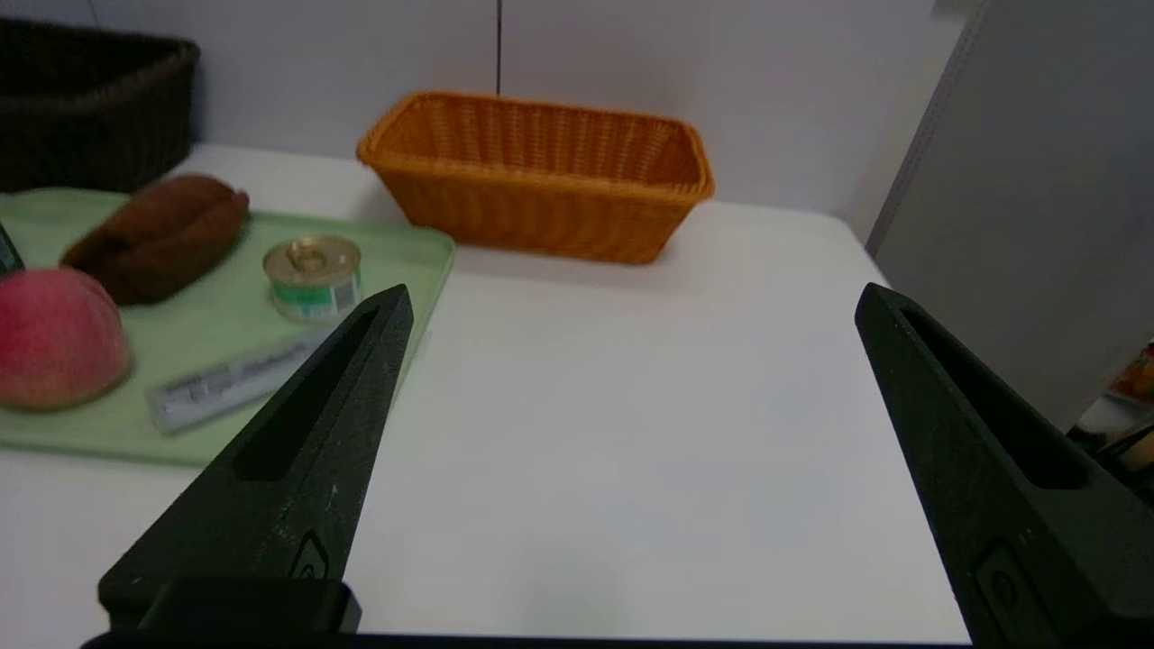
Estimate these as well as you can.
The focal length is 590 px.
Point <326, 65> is 0.094m above the table.
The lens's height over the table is 0.274m.
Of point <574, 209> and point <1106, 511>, point <1106, 511> is higher.
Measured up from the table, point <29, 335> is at 0.056m.
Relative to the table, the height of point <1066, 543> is 0.223m.
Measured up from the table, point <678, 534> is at 0.000m.
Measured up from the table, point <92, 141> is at 0.059m.
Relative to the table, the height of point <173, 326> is 0.000m.
